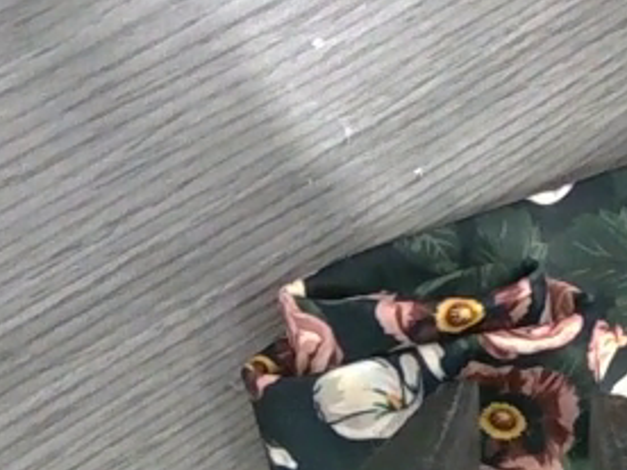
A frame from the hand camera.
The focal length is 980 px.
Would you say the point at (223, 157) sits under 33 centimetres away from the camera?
yes
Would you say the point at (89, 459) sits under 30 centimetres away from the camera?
yes
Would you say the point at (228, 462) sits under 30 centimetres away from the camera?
yes
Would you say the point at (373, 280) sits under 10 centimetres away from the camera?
no
